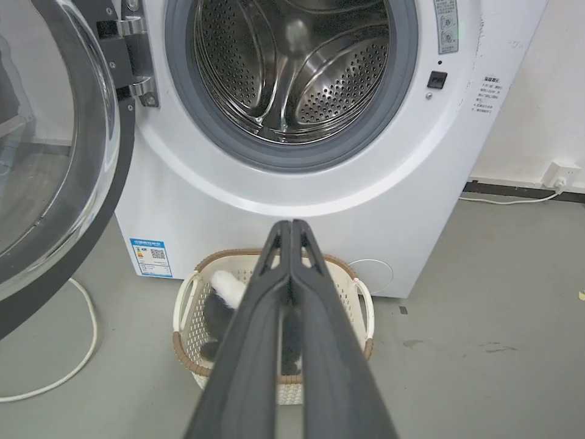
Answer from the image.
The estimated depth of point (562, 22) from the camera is 0.750 m.
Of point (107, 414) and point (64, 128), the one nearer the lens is point (64, 128).
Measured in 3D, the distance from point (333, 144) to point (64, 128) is 0.352 m.
